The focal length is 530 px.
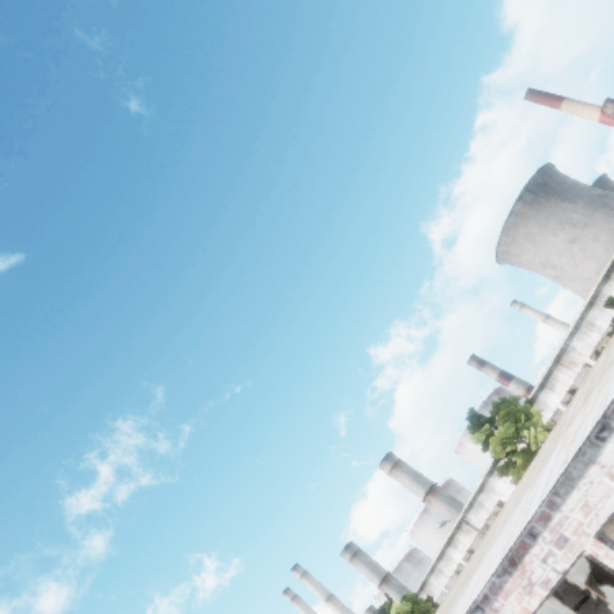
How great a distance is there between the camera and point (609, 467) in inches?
255

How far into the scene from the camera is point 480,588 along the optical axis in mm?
7797

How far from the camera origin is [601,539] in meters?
6.70

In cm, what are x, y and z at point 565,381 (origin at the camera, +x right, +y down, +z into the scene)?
(1931, 592, 3863)

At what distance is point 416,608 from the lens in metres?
29.0

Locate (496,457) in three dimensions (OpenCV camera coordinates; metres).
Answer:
(9.07, 7.33, 24.16)

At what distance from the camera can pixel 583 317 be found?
3748 cm

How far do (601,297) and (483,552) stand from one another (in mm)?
30805

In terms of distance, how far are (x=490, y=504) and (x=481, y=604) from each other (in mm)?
39976

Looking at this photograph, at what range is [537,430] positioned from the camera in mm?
22840

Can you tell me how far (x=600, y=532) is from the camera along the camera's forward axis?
674cm

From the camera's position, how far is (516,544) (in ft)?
24.2

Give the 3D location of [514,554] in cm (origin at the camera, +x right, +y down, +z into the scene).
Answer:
(313, 374, 740)

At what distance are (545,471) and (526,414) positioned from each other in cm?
1697

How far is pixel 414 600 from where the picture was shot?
1171 inches

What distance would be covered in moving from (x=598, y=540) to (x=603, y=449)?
132 centimetres
